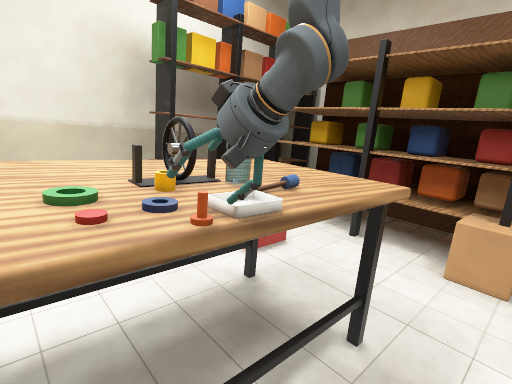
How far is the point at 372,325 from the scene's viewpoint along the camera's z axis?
1539 millimetres

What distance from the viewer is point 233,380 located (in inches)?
32.61

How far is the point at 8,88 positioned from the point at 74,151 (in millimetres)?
726

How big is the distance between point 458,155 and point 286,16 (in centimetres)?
331.2

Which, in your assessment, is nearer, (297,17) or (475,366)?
(297,17)

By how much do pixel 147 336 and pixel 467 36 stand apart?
12.197 ft

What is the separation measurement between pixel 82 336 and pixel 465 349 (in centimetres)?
181.3

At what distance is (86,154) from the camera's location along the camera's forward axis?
3.050 m

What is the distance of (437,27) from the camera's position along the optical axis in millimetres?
3024

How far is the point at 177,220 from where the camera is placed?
567mm

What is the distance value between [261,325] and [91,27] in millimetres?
3192

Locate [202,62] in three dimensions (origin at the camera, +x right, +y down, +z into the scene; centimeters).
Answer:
(-57.4, -138.9, 309.6)

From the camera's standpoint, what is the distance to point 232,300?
1.652 metres

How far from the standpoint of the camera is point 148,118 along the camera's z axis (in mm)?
3458

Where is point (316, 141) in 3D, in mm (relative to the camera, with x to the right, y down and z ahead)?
(743, -620, 3544)

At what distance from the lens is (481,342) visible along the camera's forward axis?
148.0 cm

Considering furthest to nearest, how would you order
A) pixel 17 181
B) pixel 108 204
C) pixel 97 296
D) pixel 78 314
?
pixel 97 296, pixel 78 314, pixel 17 181, pixel 108 204

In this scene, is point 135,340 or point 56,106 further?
point 56,106

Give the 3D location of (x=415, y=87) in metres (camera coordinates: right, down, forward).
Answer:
(1.495, -0.979, 2.706)

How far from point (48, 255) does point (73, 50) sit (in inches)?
126.85

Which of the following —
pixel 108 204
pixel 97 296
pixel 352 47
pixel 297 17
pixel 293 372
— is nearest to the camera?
pixel 297 17

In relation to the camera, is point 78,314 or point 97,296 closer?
point 78,314

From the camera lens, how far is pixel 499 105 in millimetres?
2281
